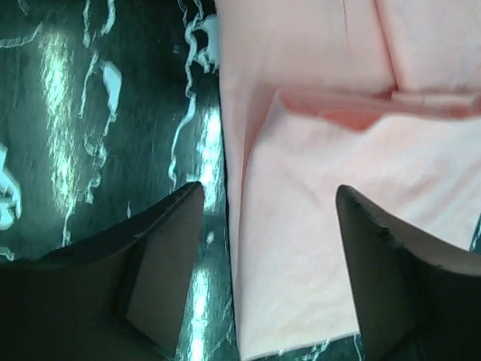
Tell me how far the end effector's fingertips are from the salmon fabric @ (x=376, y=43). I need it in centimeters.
Around 13.5 cm, I'd say.
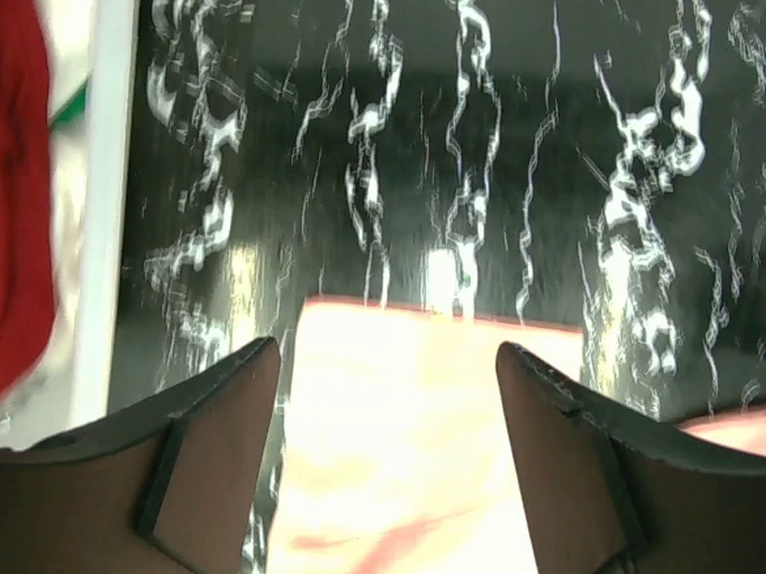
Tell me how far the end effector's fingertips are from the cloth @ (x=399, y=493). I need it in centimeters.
Around 23.0 cm, I'd say.
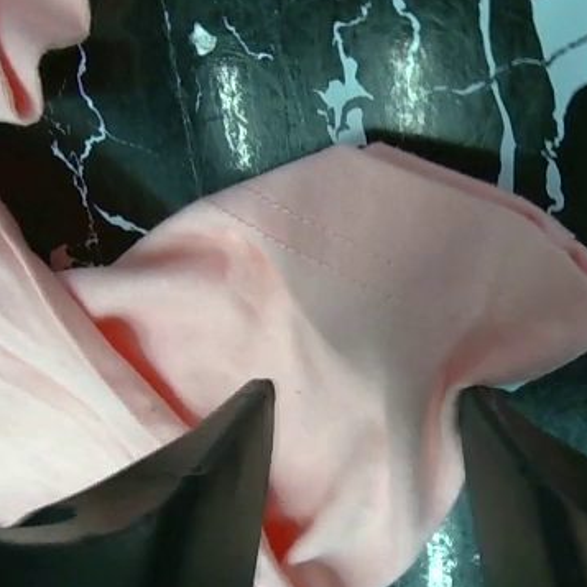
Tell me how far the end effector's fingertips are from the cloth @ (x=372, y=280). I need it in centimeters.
Around 2.9 cm, I'd say.
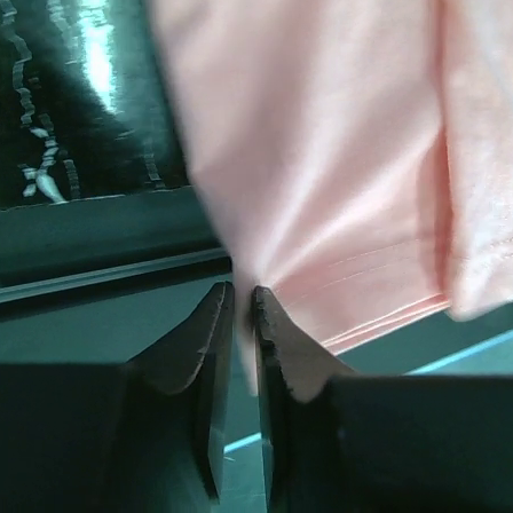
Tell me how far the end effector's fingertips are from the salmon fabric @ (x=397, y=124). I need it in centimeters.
Around 9.9 cm, I'd say.
